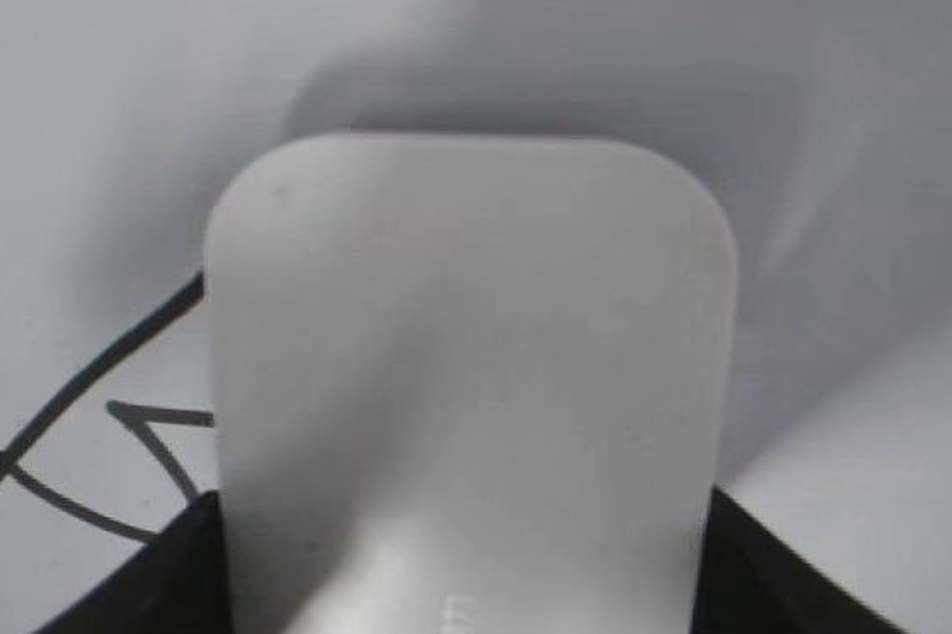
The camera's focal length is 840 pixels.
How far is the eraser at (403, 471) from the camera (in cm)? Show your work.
Physical span ≈ 6.1 cm
Edge pixels: (220, 471), (712, 471)
Span in the image = 712 − 220 = 492 px
Distance from the camera = focal length × physical span / span in the image = 840 × 6.1 / 492 = 10.4 cm
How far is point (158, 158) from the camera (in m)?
0.131
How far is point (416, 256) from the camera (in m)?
0.098
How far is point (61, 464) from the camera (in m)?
0.154
